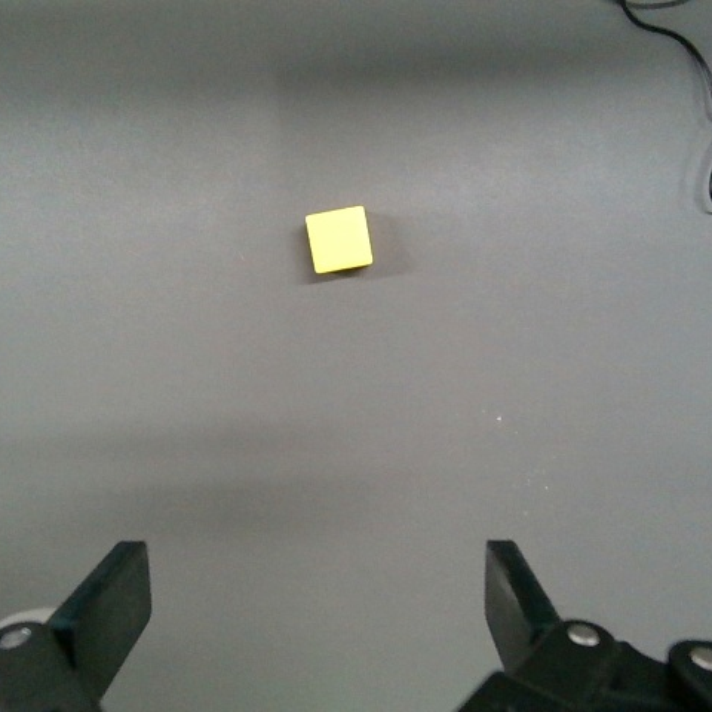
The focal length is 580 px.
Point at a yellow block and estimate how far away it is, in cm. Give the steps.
Pixel: (337, 233)
Edge pixels: (310, 245), (368, 234)
Span in pixels = √((368 - 310)² + (245 - 234)²) = 59 px
Real span ≈ 5.0 cm
Distance = focal length · real span / span in pixels = 580 · 5.0 / 59 = 49.2 cm
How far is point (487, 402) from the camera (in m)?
0.557
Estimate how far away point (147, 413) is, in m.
0.572
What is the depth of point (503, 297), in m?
0.539
